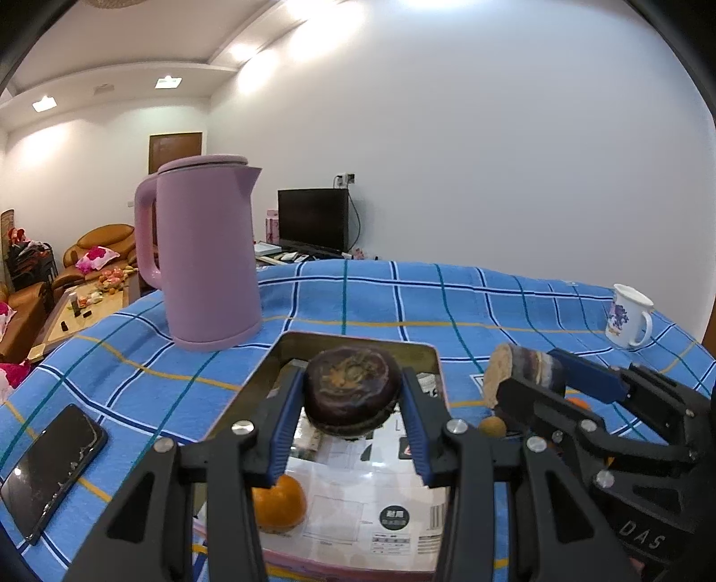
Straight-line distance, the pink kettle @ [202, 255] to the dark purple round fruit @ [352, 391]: 25.4 centimeters.
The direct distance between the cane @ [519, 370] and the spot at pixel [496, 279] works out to 38.0 centimeters.
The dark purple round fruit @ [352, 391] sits 10.2 centimeters from the camera.
